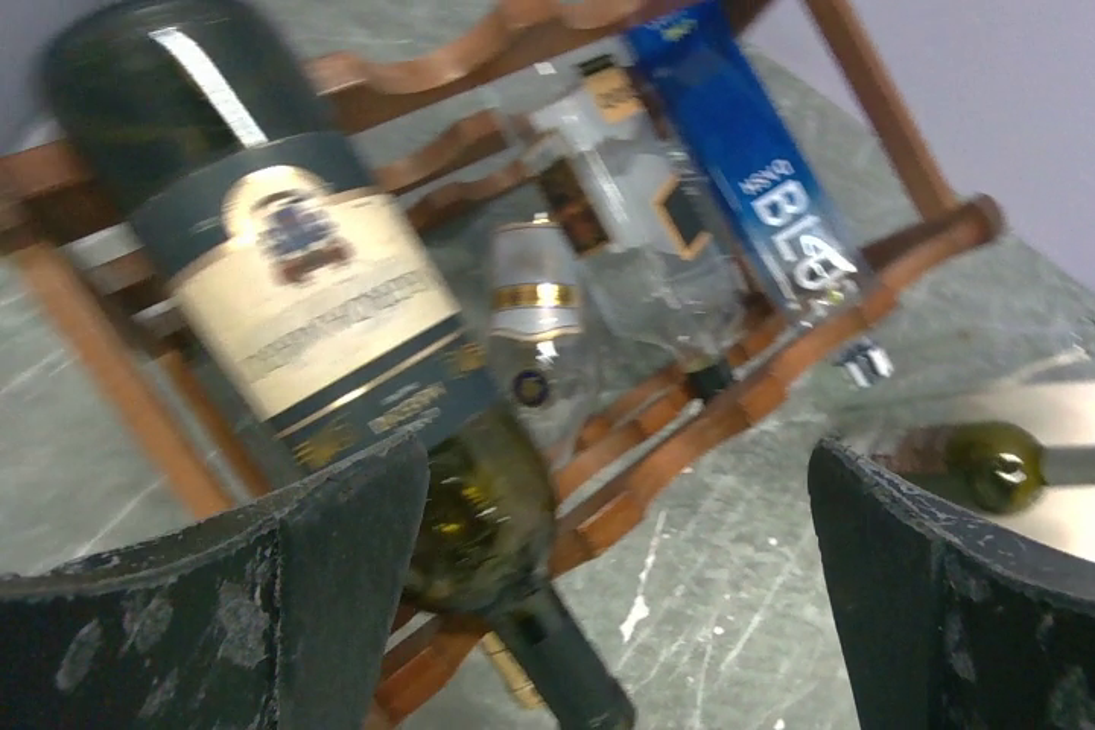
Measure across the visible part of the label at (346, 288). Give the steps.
Real span ≈ 7.1 cm
Edge pixels: (222, 366), (421, 242)
Span in pixels = √((421 − 222)² + (366 − 242)²) = 234 px
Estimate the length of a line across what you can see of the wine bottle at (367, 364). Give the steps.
Real span ≈ 6.9 cm
Edge pixels: (272, 428), (457, 305)
Span in pixels = √((457 − 272)² + (428 − 305)²) = 222 px
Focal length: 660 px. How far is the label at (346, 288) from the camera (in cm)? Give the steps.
Distance = focal length × real span ÷ span in pixels = 660 × 7.1 ÷ 234 = 20.0 cm
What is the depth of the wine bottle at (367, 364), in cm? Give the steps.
Distance = focal length × real span ÷ span in pixels = 660 × 6.9 ÷ 222 = 20.5 cm
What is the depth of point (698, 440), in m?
0.31
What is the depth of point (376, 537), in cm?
12.0
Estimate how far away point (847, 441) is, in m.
0.65
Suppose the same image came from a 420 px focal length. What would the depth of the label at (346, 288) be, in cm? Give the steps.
Distance = focal length × real span ÷ span in pixels = 420 × 7.1 ÷ 234 = 12.7 cm
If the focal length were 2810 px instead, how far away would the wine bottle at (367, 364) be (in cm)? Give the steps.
Distance = focal length × real span ÷ span in pixels = 2810 × 6.9 ÷ 222 = 87.3 cm
